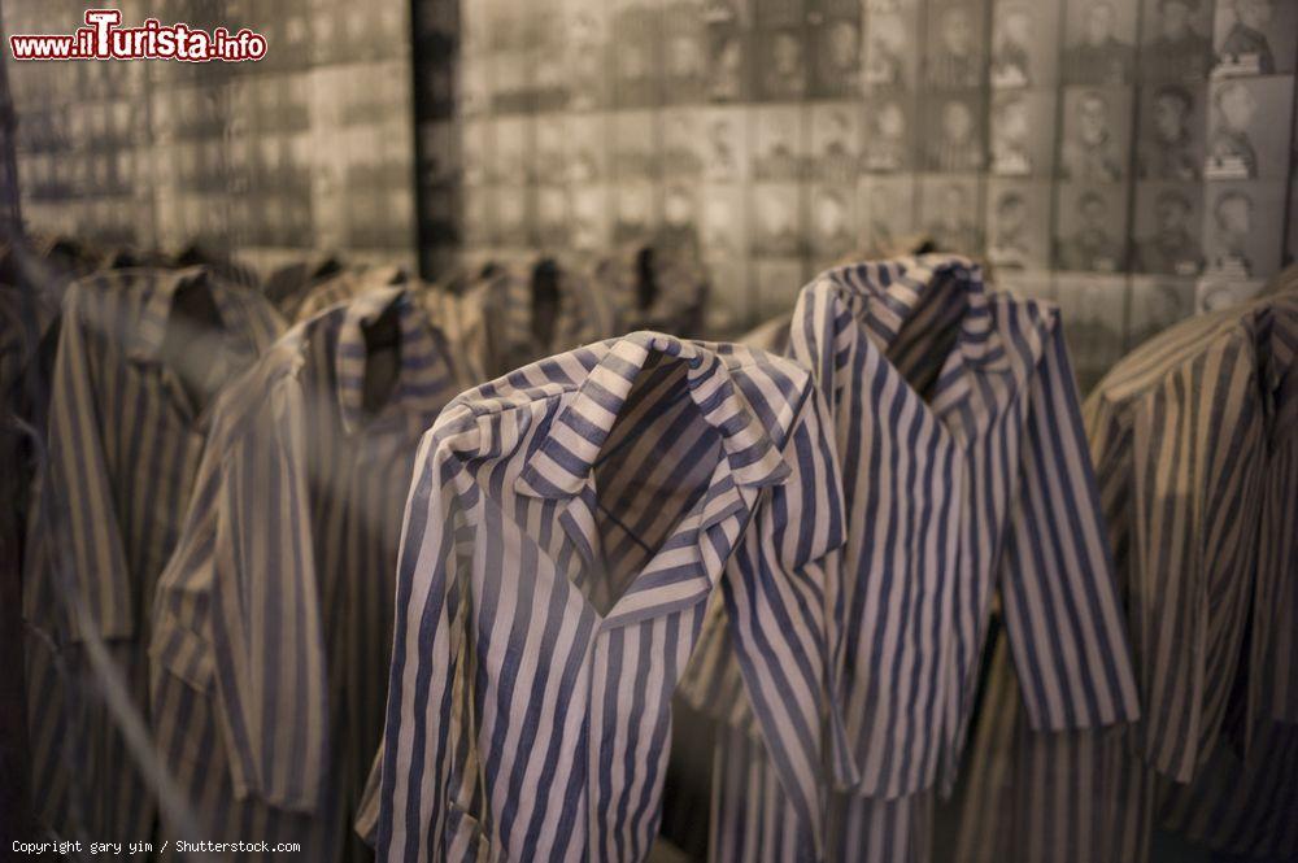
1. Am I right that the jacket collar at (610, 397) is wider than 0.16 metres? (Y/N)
Y.
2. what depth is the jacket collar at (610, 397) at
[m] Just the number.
1.76
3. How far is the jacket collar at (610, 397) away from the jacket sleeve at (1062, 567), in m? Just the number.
0.75
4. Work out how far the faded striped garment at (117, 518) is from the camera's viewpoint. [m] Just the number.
2.31
